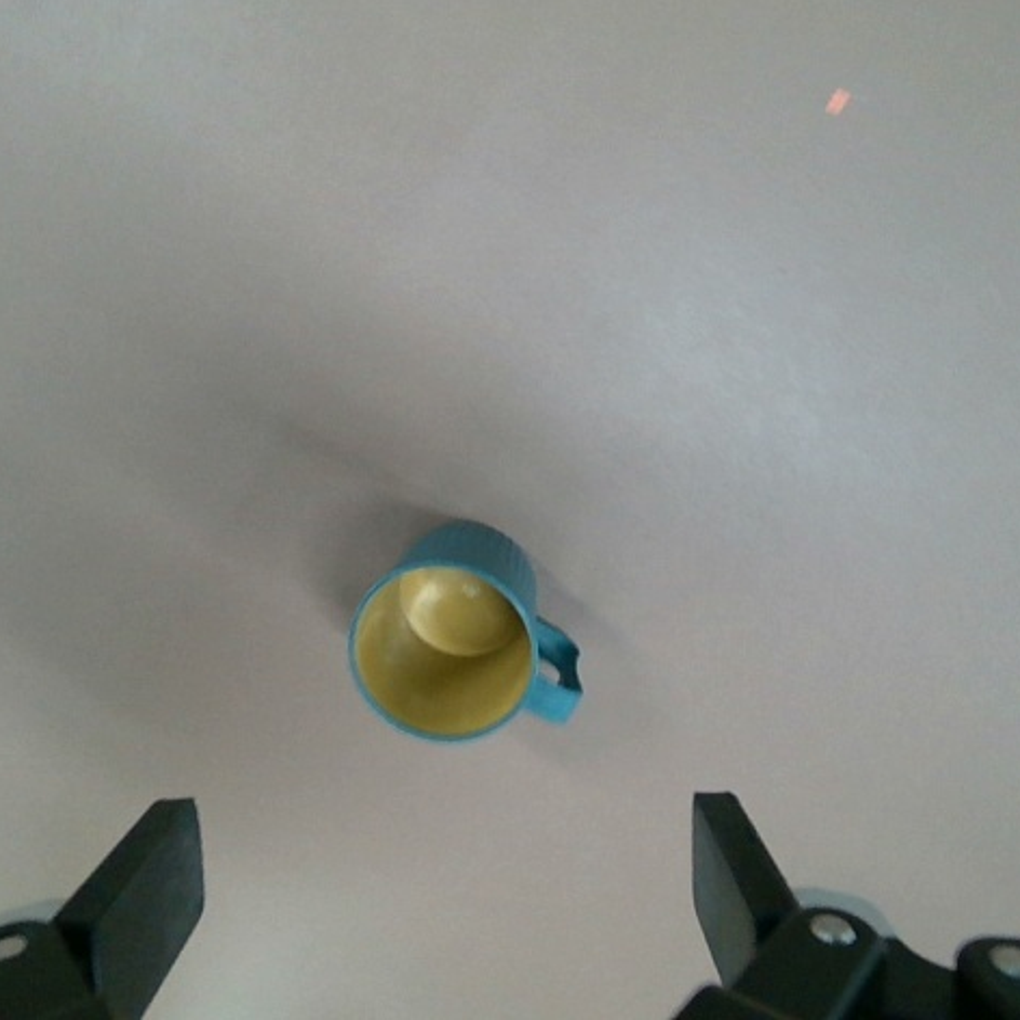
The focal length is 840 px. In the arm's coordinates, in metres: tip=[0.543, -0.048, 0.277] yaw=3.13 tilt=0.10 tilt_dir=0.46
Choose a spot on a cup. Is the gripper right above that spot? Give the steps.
Cup: pixel (450, 642)
Going straight down, the gripper lands at: (526, 532)
Gap right in the picture ≈ -0.038 m
Gap up in the picture ≈ -0.055 m
Picture right, in the arm's axes = (cos(yaw), sin(yaw)) = (cos(3.13), sin(3.13)) = (-1.000, 0.012)
Picture up, in the arm's axes = (-sin(yaw), cos(yaw)) = (-0.012, -1.000)
Move = gap right × picture right + gap up × picture up = -0.038 × (-1.000, 0.012) + (-0.055) × (-0.012, -1.000) = (0.039, 0.055) m
Target = tip + move = (0.543, -0.048) + (0.039, 0.055) = (0.582, 0.007) m
Length of the move = √(0.039² + 0.055²) = 0.067 m
Lined up (within 0.02 m)? 0.067 ≥ 0.02, so no
